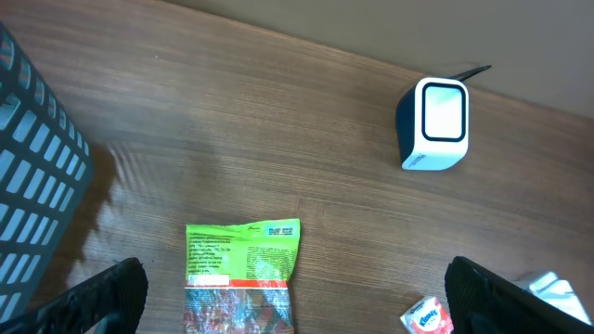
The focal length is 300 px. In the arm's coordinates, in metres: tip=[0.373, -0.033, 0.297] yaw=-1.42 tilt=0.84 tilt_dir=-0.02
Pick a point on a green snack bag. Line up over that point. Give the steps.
Green snack bag: at (243, 270)
Where the gripper would land: (250, 281)
Offset right in the picture: about -0.008 m
Offset up in the picture: about 0.012 m
Picture right, in the arm's axes = (cos(yaw), sin(yaw)) = (cos(-1.42), sin(-1.42)) = (0.150, -0.989)
Picture up, in the arm's axes = (-sin(yaw), cos(yaw)) = (0.989, 0.150)
Move = offset right * picture right + offset up * picture up = -0.008 * (0.150, -0.989) + 0.012 * (0.989, 0.150) = (0.011, 0.010) m
Goal = tip + move = (0.373, -0.033) + (0.011, 0.010) = (0.384, -0.023) m
Length of the move = sqrt(0.011^2 + 0.010^2) = 0.015 m
Lined up before the move (within 0.02 m)? 0.015 < 0.02, so yes
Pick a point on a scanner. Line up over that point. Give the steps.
Scanner: at (435, 122)
Where the gripper would land: (250, 281)
Offset right in the picture: about 0.247 m
Offset up in the picture: about 0.213 m
Picture right, in the arm's axes = (cos(yaw), sin(yaw)) = (cos(-1.42), sin(-1.42)) = (0.150, -0.989)
Picture up, in the arm's axes = (-sin(yaw), cos(yaw)) = (0.989, 0.150)
Move = offset right * picture right + offset up * picture up = 0.247 * (0.150, -0.989) + 0.213 * (0.989, 0.150) = (0.248, -0.212) m
Goal = tip + move = (0.373, -0.033) + (0.248, -0.212) = (0.621, -0.245) m
Length of the move = sqrt(0.248^2 + (-0.212)^2) = 0.326 m
Lined up before the move (within 0.02 m)? 0.326 >= 0.02, so no
